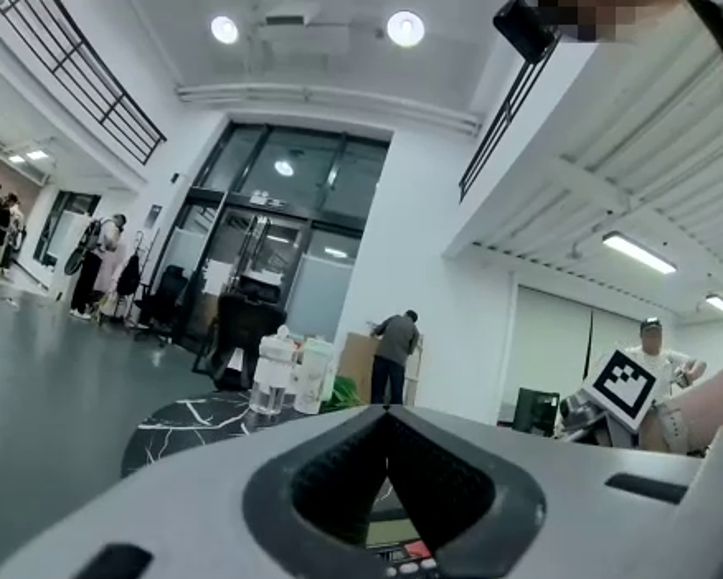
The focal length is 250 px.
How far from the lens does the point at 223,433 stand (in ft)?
1.236

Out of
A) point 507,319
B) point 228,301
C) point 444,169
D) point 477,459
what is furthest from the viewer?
point 444,169

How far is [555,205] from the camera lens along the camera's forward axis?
6.651 ft

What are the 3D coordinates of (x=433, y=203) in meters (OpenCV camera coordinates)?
(1.071, -1.303, 3.542)

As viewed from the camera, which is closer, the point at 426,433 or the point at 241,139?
the point at 426,433

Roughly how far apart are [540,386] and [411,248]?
292.2cm

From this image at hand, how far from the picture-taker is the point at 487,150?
256.7 centimetres

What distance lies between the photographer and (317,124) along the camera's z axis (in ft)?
13.260

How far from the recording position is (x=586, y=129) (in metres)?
1.185

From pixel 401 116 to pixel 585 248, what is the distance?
3516 mm

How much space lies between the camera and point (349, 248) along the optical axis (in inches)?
148.62

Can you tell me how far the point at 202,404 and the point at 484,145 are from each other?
358.4 centimetres

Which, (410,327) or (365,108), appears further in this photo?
(365,108)

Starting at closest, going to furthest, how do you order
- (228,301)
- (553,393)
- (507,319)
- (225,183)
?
(228,301) → (553,393) → (507,319) → (225,183)

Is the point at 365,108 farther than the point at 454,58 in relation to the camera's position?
Yes

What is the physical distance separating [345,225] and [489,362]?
2.911 m

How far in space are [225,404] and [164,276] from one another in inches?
167.89

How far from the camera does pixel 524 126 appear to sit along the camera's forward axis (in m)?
1.409

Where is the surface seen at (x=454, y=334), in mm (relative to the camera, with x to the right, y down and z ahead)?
(1254, 609, 3198)

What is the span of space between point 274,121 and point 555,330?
6203 millimetres

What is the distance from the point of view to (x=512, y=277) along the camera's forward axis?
130.61 inches

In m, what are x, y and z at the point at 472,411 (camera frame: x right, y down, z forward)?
(1.483, 1.670, 2.985)

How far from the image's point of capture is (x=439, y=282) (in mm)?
3336
